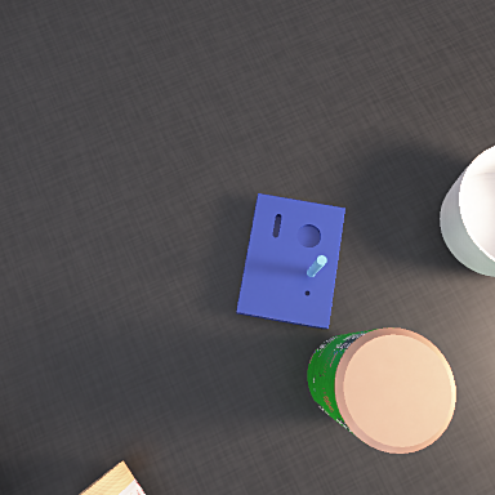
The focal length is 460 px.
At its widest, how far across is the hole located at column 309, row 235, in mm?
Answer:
19 mm.
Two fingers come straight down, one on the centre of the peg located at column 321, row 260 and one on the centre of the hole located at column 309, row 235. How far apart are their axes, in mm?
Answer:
30 mm.
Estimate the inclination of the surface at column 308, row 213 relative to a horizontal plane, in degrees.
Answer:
0 deg.
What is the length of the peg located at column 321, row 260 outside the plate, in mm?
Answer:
53 mm.
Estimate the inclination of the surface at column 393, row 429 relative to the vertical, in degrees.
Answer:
90 deg.
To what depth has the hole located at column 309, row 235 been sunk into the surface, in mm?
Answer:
5 mm.
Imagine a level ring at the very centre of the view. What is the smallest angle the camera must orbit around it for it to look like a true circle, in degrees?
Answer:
12 deg.
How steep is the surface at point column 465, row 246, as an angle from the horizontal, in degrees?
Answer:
84 deg.
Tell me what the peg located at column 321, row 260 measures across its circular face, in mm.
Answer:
7 mm.
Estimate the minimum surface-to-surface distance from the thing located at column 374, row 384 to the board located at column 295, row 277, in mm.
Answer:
8 mm.
